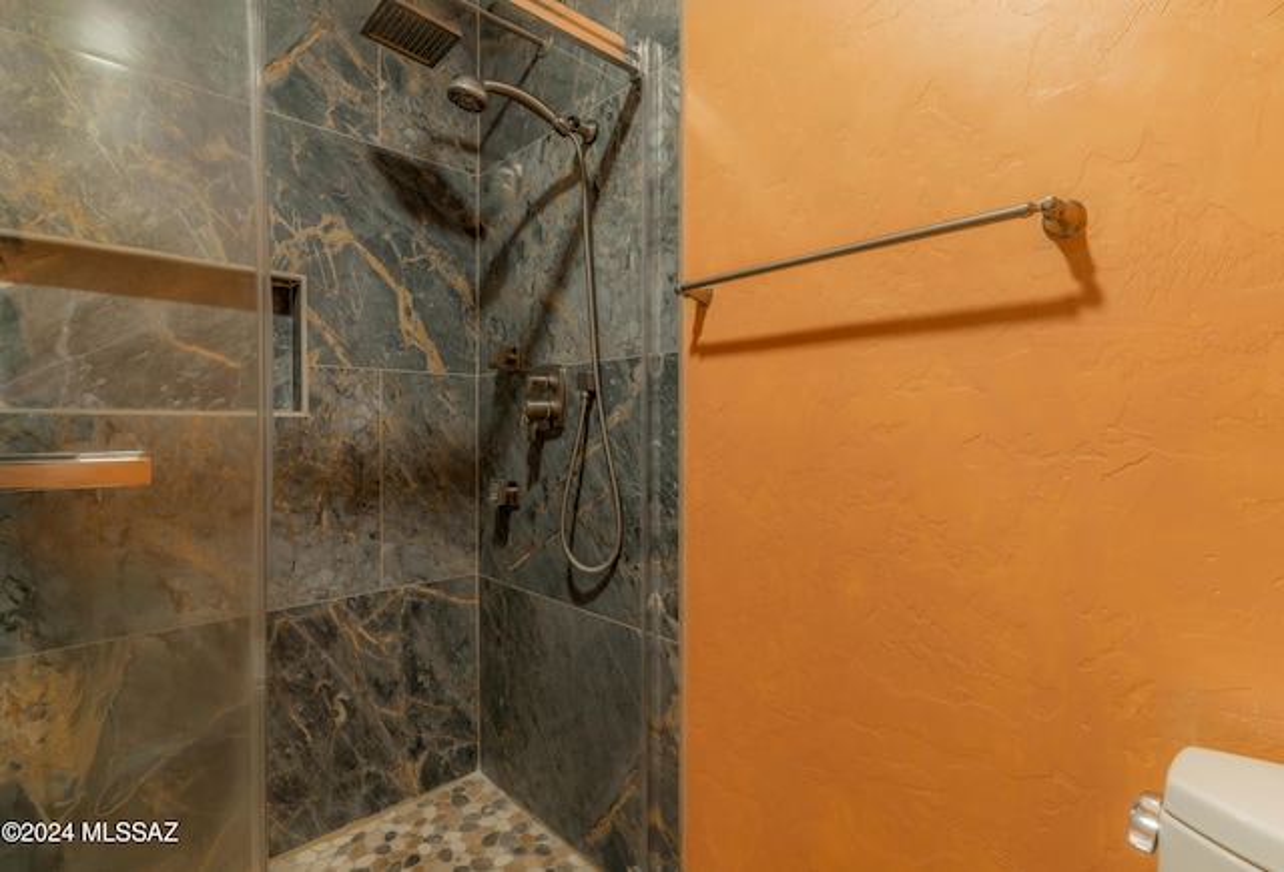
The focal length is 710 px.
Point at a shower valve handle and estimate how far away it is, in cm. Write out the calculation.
Pixel: (544, 403)
Edge pixels: (536, 440), (550, 367)
Apparent size = √((550 − 536)² + (440 − 367)²) = 74 px
Actual size ≈ 17.4 cm
Distance from the camera = focal length × actual size / apparent size = 710 × 17.4 / 74 = 166.9 cm
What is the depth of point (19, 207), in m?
0.96
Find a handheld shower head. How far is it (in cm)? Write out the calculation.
Pixel: (482, 91)
Edge pixels: (450, 83), (596, 131)
Apparent size = √((596 − 450)² + (131 − 83)²) = 154 px
Actual size ≈ 31.4 cm
Distance from the camera = focal length × actual size / apparent size = 710 × 31.4 / 154 = 144.8 cm
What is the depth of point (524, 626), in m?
1.80
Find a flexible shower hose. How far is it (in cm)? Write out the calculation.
Pixel: (596, 391)
Edge pixels: (572, 135), (592, 572)
Apparent size = √((592 − 572)² + (572 − 135)²) = 437 px
Actual size ≈ 99.5 cm
Distance from the camera = focal length × actual size / apparent size = 710 × 99.5 / 437 = 161.7 cm
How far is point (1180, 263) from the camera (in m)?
0.87
